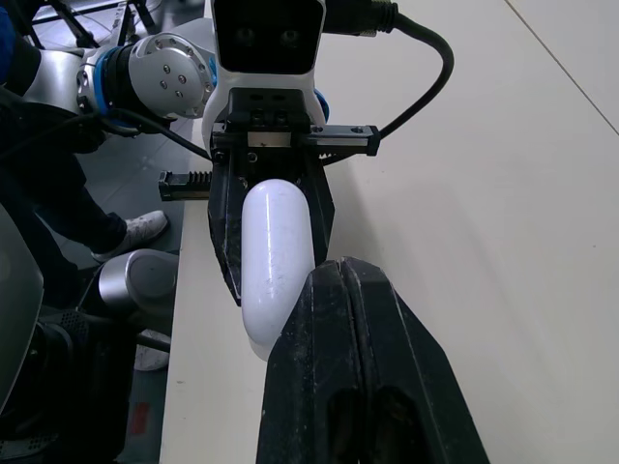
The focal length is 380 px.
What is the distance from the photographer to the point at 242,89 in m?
0.188

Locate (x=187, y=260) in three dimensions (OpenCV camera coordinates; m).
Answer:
(-0.108, 0.022, 0.323)

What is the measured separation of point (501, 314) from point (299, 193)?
0.207 metres

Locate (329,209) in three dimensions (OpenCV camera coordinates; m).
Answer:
(0.008, -0.011, 0.166)

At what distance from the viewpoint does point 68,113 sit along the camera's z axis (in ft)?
1.028

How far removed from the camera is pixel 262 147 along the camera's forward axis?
0.609 ft

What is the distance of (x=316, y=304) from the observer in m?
0.071

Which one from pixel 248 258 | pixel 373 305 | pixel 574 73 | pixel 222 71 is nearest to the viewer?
pixel 373 305

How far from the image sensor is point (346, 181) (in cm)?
34.5

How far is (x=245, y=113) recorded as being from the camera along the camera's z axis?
0.582 feet

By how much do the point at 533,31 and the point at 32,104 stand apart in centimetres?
52.7

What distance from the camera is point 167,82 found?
284mm

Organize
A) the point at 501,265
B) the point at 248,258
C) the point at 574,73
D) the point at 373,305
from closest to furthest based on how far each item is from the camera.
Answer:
the point at 373,305, the point at 248,258, the point at 501,265, the point at 574,73

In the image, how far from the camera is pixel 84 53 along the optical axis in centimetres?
32.1

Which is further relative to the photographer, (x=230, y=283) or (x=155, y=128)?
(x=155, y=128)

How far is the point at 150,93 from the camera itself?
0.963 ft

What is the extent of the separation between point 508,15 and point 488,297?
1.275 feet

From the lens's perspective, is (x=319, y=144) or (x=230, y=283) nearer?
(x=230, y=283)

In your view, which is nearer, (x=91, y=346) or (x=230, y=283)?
(x=230, y=283)

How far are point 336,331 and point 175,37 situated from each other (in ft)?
0.930

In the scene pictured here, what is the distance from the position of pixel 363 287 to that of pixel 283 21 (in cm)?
12.7

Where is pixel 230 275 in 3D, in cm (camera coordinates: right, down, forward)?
(-2.6, 1.3, 12.0)

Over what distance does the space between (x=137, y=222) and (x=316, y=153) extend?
1.111 meters
